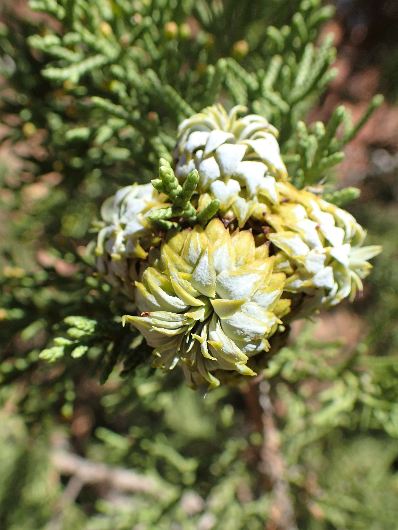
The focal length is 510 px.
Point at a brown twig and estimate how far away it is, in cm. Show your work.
Location: (105, 474)
Edge pixels: (51, 459), (163, 490)
Apparent span = sqrt((163 - 51)^2 + (490 - 459)^2) = 116 px
True span: about 2.6 cm
Depth = focal length * true span / apparent span = 510 * 2.6 / 116 = 11.4 cm
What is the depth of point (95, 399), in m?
0.164
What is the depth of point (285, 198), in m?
0.039
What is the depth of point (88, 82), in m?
0.063
